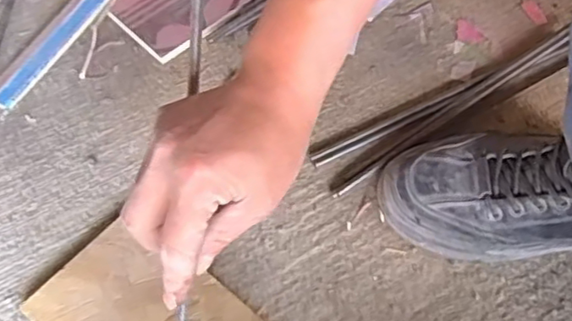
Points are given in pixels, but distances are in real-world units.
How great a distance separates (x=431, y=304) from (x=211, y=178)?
0.232m

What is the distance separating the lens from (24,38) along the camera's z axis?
60.8 centimetres

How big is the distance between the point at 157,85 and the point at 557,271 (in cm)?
38.6

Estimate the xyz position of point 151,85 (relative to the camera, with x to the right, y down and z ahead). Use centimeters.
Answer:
(-12.4, -7.1, 56.9)

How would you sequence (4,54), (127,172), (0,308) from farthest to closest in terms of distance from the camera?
(4,54) → (127,172) → (0,308)

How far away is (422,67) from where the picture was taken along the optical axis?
0.559 m

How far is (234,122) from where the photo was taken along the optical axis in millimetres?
312

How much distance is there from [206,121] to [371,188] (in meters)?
0.220

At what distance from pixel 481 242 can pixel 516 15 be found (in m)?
0.270

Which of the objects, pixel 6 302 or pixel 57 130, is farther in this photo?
pixel 57 130

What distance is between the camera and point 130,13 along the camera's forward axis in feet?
1.976

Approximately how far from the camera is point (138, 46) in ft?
1.942

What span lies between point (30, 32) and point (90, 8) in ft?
0.217

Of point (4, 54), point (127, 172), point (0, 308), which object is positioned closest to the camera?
point (0, 308)

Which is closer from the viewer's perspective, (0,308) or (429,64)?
(0,308)

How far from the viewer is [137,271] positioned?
1.519 ft

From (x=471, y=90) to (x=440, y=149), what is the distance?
100 millimetres

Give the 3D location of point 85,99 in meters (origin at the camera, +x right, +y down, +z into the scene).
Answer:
(-0.184, -0.057, 0.568)

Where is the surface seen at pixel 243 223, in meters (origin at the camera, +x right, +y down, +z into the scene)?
(-0.023, 0.036, 0.340)

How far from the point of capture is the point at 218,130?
1.015 feet

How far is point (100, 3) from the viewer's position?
1.983 ft

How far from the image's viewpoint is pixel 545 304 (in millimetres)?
437

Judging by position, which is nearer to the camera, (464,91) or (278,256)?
(278,256)
